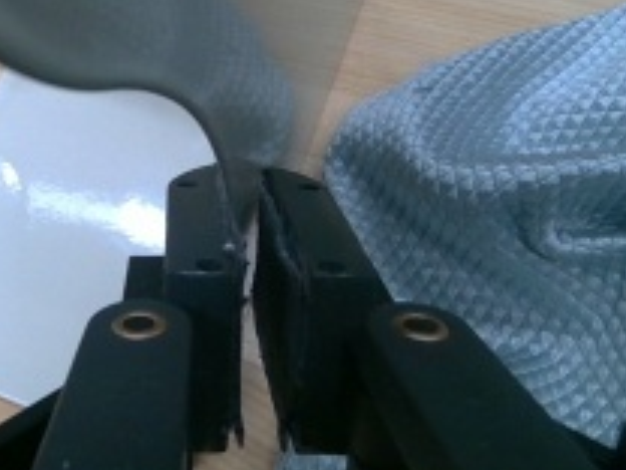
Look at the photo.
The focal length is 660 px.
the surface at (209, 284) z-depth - 78 mm
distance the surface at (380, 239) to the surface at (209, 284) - 60 mm
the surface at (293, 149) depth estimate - 159 mm
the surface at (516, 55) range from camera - 156 mm
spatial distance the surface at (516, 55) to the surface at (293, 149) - 54 mm
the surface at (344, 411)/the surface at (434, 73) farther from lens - the surface at (434, 73)
